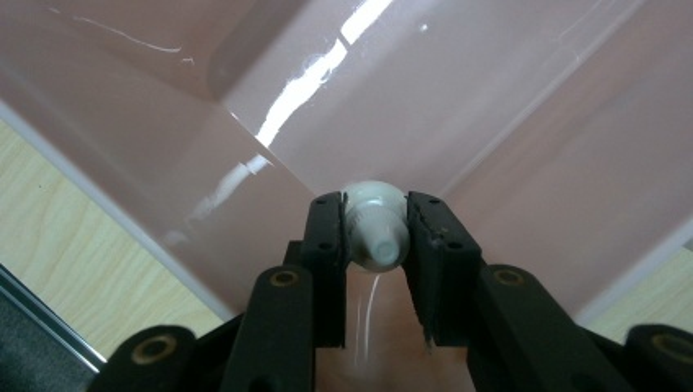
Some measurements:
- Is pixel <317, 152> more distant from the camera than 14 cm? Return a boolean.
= true
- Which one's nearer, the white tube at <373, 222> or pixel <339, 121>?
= white tube at <373, 222>
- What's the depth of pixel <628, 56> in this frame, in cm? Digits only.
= 17.6
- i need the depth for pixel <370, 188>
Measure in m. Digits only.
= 0.115
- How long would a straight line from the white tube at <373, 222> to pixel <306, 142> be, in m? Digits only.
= 0.109
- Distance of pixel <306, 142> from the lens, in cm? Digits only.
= 19.4
